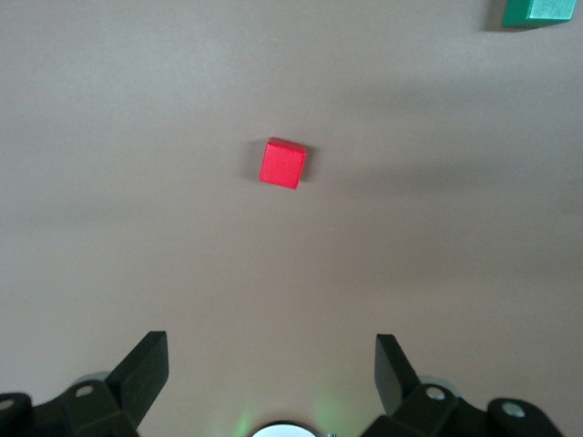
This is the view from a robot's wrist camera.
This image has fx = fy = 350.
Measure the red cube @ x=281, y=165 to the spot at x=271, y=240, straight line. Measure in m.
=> 0.135 metres
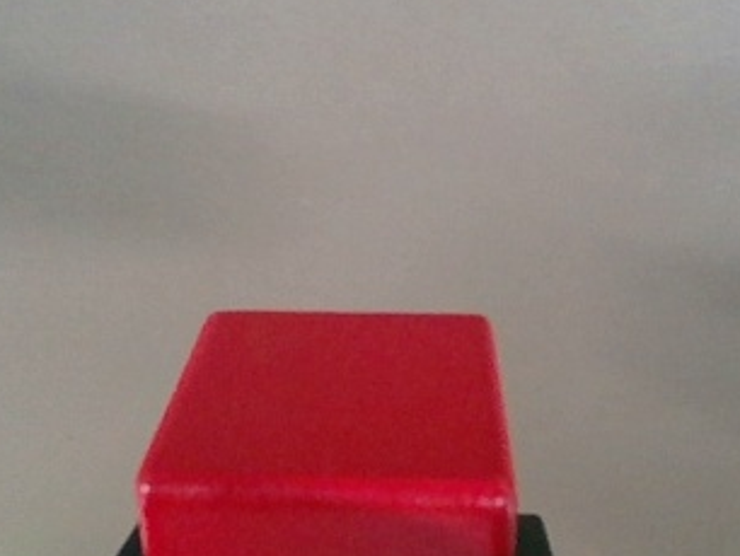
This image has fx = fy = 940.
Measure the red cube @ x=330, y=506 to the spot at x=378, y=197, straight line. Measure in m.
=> 0.250 metres
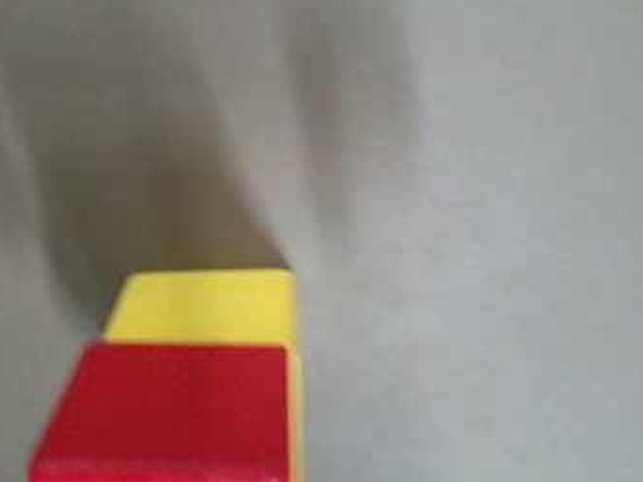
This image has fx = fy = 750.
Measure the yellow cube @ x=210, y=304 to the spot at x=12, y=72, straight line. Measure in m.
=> 0.081 metres
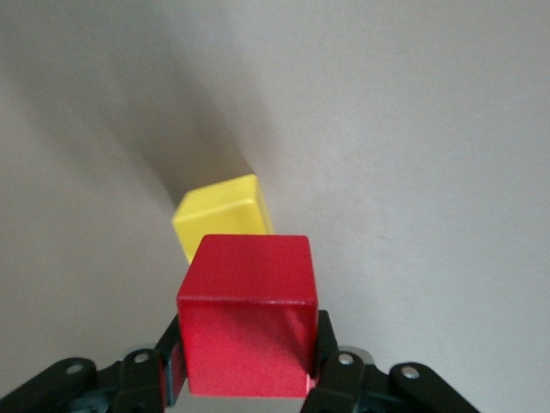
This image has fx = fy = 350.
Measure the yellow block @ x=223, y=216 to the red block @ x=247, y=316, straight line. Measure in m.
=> 0.075 metres
